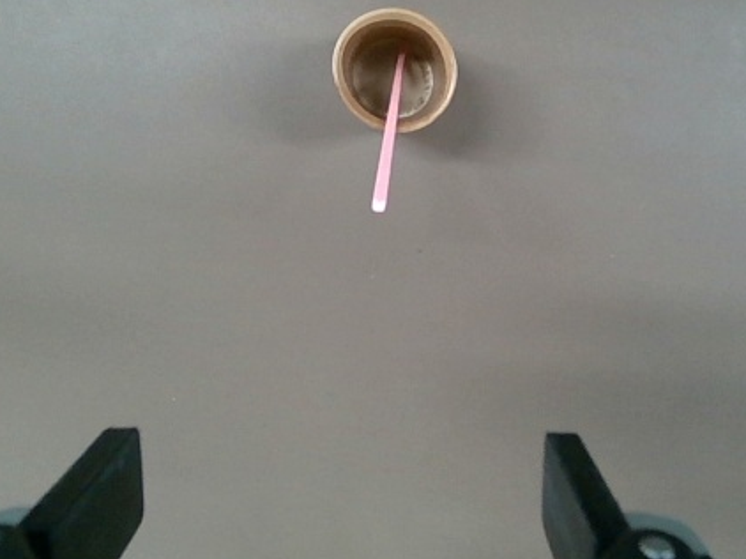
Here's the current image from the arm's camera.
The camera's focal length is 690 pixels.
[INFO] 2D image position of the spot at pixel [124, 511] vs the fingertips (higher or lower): Lower.
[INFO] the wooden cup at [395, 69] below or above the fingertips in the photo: Above.
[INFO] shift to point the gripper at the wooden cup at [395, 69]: Right: 1.5 cm, up: 11.9 cm.
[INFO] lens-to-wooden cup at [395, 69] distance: 56.6 cm.
